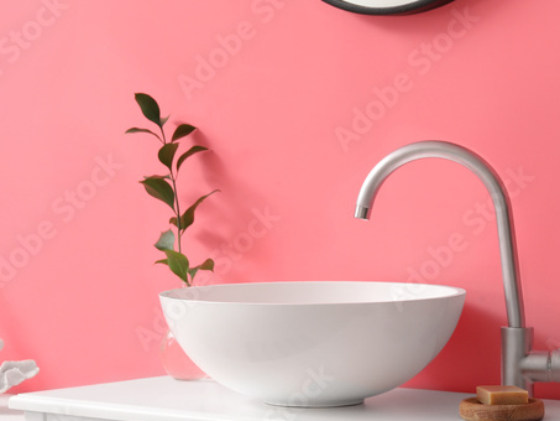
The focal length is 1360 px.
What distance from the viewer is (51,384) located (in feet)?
8.56

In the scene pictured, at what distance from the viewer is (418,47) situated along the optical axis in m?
2.16

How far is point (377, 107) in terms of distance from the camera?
220cm

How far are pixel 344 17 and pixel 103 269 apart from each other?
2.22 feet

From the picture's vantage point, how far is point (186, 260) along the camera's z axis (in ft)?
7.64

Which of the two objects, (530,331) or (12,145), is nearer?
(530,331)

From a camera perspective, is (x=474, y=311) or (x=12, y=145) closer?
(x=474, y=311)

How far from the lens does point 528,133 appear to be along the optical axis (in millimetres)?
2050

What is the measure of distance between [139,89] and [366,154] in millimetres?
498

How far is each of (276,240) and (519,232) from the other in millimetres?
451

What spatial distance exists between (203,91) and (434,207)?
51 cm

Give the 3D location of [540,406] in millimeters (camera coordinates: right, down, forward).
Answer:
(346, 260, 1784)

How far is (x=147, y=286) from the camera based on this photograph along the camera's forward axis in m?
2.48

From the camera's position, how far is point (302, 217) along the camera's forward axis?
7.50 ft

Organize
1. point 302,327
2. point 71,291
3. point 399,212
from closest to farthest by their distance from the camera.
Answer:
1. point 302,327
2. point 399,212
3. point 71,291

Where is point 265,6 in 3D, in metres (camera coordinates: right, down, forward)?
(-0.02, -0.35, 2.33)

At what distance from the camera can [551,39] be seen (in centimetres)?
203

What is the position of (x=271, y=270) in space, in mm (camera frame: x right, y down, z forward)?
(-15, 103, 2323)

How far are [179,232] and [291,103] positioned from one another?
0.30m

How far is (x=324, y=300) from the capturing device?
2176 millimetres

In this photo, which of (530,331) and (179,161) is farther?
(179,161)

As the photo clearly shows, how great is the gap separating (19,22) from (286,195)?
709 millimetres

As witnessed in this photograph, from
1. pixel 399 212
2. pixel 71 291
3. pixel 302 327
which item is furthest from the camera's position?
pixel 71 291
